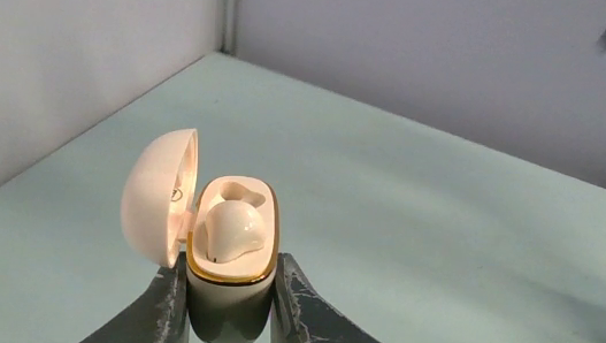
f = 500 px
What depth would a depth sensor at the camera report for the spot at [366, 254]?
The distance between the lens and the spot at [366, 254] is 55.7 centimetres.
Find the depth of the spot at [474, 1].
The spot at [474, 1] is at a depth of 73.2 centimetres.
Is the spot at [376, 78] at less than 200 centimetres from the camera? Return a boolean.
true
For this image, determine the depth of the spot at [482, 91].
The camera is separated from the spot at [482, 91] by 78.9 centimetres.
Does the spot at [23, 61] fall at a range of less than 33 centimetres from the camera? Return a boolean.
false
Distance of the spot at [107, 18] from the lens?
The spot at [107, 18] sits 64.0 centimetres from the camera.
From this vantage point, how far off is the spot at [399, 211]?
The depth of the spot at [399, 211] is 62.2 centimetres.
